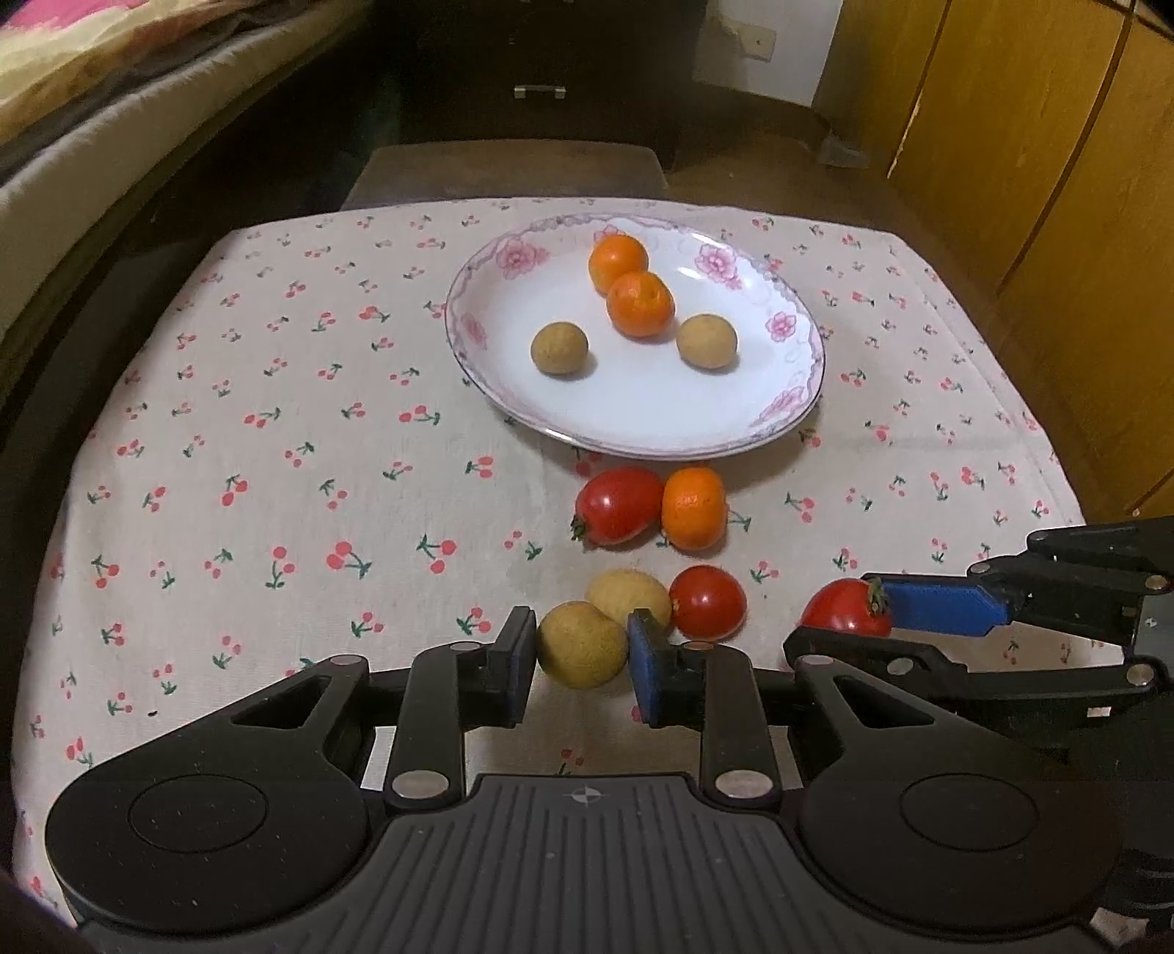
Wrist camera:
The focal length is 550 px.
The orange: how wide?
2.6 centimeters.

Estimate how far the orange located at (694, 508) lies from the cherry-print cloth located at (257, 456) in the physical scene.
19.4 centimeters.

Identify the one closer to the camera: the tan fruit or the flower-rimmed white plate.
The tan fruit.

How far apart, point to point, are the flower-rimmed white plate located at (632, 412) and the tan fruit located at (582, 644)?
13.3 centimeters.

